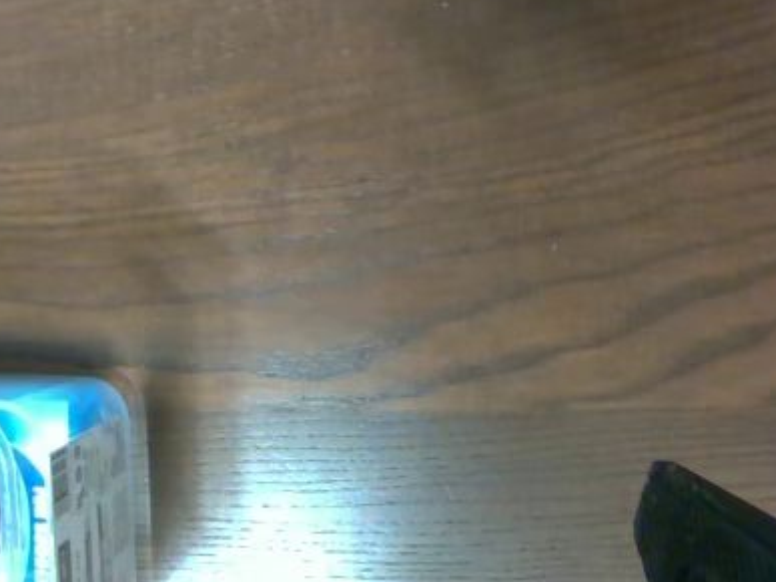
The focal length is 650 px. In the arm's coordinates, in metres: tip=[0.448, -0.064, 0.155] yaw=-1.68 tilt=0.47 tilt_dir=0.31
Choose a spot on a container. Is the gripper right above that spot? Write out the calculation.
Container: at (11, 418)
Going straight down, the gripper lands at: (401, 360)
Gap right in the picture ~ -0.127 m
Gap up in the picture ~ -0.016 m
Picture right, in the arm's axes = (cos(yaw), sin(yaw)) = (cos(-1.68), sin(-1.68)) = (-0.109, -0.994)
Picture up, in the arm's axes = (-sin(yaw), cos(yaw)) = (0.994, -0.109)
Move = gap right * picture right + gap up * picture up = -0.127 * (-0.109, -0.994) + (-0.016) * (0.994, -0.109) = (-0.002, 0.128) m
New position = tip + move = (0.448, -0.064) + (-0.002, 0.128) = (0.446, 0.064) m
Length of the move = sqrt((-0.002)**2 + 0.128**2) = 0.128 m
Lined up (within 0.02 m)? 0.128 >= 0.02, so no
